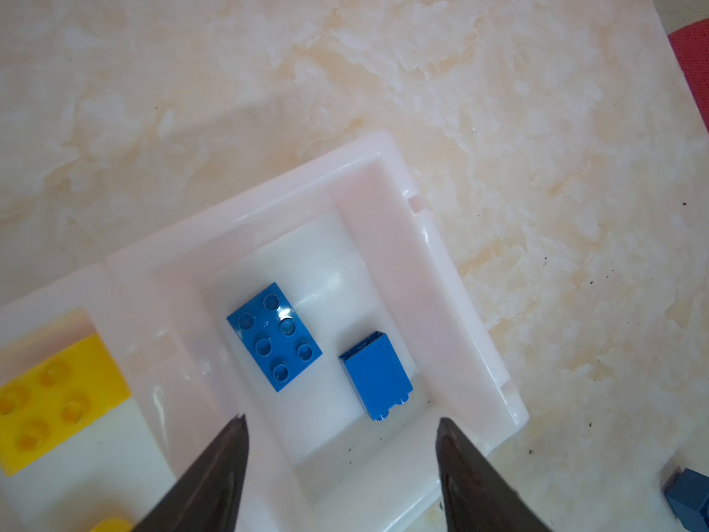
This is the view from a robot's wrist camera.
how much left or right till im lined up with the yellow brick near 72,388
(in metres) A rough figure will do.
0.11 m left
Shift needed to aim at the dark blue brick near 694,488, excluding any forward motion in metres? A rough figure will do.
0.29 m right / 0.18 m down
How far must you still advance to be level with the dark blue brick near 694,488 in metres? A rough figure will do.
approx. 0.08 m
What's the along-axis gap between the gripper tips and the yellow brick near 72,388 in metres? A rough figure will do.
approx. 0.03 m
